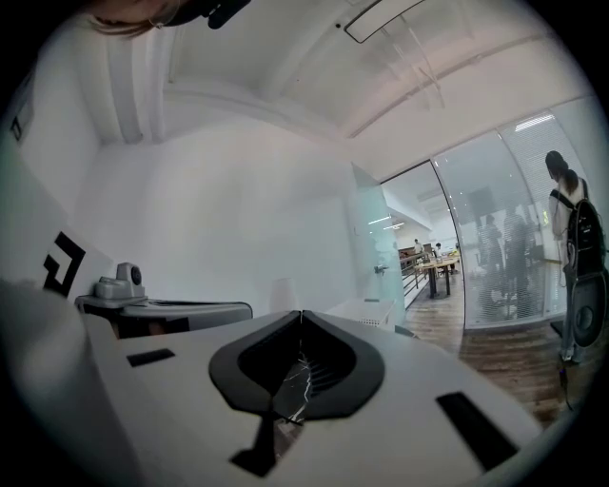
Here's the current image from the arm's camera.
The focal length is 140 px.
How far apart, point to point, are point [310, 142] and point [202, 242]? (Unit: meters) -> 1.542 m
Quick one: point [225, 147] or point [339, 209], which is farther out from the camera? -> point [339, 209]
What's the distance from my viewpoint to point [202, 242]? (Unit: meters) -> 0.709 m
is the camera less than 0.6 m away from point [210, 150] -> no
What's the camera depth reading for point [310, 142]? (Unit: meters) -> 1.487 m
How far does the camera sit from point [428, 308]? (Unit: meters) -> 2.048 m
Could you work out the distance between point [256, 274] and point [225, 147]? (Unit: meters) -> 0.964 m
